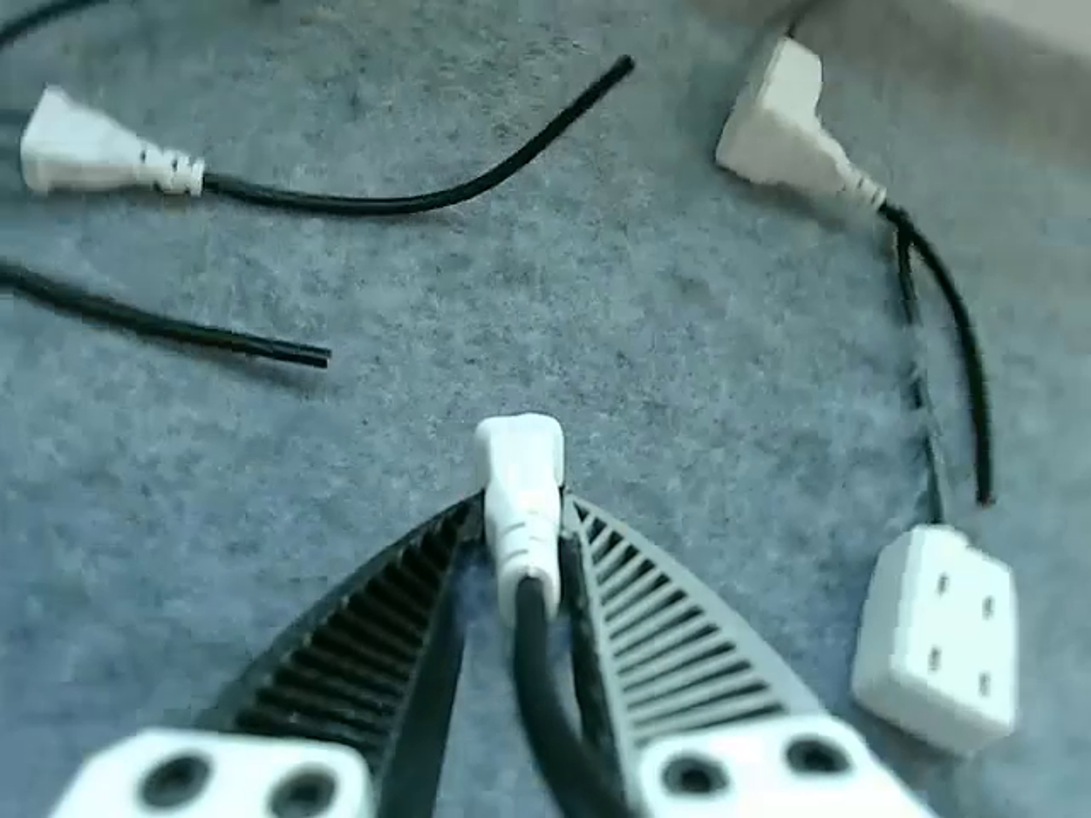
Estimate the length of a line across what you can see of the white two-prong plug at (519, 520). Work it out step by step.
Actual size ≈ 1.2 cm
Endpoints: (485, 523), (561, 517)
Size in the image = √((561 − 485)² + (523 − 517)²) = 76 px
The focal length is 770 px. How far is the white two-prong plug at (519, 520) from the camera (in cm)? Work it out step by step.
Distance = focal length × actual size / size in the image = 770 × 1.2 / 76 = 12.2 cm
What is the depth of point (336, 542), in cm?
17.2
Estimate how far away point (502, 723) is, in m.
0.164
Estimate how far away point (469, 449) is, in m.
0.191
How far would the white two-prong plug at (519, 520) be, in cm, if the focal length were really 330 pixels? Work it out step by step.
Distance = focal length × actual size / size in the image = 330 × 1.2 / 76 = 5.2 cm
